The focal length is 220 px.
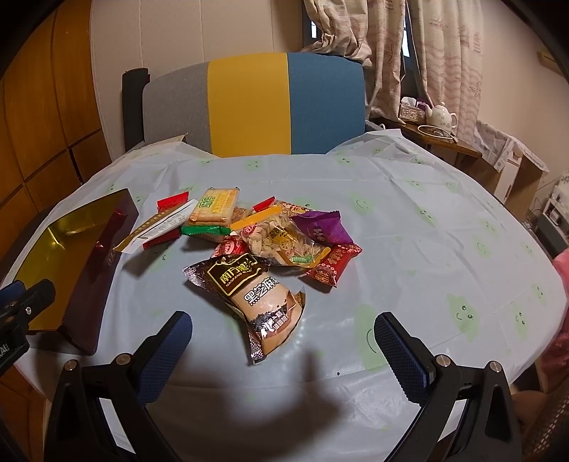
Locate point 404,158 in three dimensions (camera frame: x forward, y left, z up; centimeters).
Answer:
(59.5, -40.1, 29.7)

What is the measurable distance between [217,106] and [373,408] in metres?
1.105

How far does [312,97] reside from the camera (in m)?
0.820

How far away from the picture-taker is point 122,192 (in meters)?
0.298

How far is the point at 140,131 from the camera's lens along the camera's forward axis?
2.939 feet

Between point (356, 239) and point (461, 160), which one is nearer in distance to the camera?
point (356, 239)

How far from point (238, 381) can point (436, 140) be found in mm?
1114

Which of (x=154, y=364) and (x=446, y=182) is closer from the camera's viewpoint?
(x=154, y=364)

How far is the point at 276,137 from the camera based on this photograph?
920 millimetres

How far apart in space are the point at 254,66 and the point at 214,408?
44.32 inches

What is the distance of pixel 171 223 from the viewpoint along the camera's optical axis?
24.2 cm

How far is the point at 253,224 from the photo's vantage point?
23.9 centimetres

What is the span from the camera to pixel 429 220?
0.310 metres

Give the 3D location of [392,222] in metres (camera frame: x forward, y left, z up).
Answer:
(0.305, -0.169, 0.040)

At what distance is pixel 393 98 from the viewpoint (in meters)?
0.807

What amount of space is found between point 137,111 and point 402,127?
1391mm

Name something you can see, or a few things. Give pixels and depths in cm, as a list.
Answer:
- purple packet (320, 227): 22.7 cm
- peanut bag (281, 242): 23.8 cm
- pale tablecloth (427, 231): 28.8 cm
- brown sesame pack (260, 299): 17.3 cm

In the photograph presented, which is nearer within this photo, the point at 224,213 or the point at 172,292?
the point at 172,292
